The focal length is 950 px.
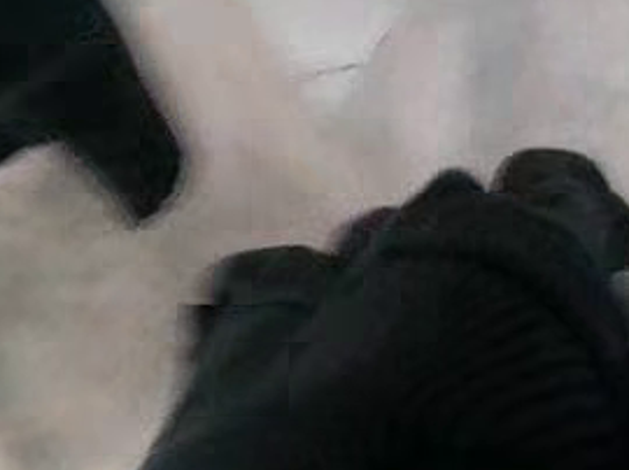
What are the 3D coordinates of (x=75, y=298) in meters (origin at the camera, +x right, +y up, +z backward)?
(-0.156, -0.044, -0.649)

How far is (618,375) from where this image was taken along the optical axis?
6.2 cm

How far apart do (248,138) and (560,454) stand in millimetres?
597

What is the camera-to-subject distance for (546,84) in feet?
2.058

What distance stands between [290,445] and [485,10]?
608 mm

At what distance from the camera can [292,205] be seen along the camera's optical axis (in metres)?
0.639

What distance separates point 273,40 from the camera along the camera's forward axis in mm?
650

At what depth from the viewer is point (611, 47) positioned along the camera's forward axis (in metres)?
0.624

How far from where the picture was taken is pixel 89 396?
25.29 inches

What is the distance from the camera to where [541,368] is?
0.059 meters

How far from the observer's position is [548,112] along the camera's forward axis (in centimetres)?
62.5

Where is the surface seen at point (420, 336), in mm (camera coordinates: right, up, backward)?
(7, -7, -62)

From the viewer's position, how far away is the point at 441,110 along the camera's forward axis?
63.4 cm

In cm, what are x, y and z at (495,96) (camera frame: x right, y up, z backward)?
(12.2, 9.3, -63.0)
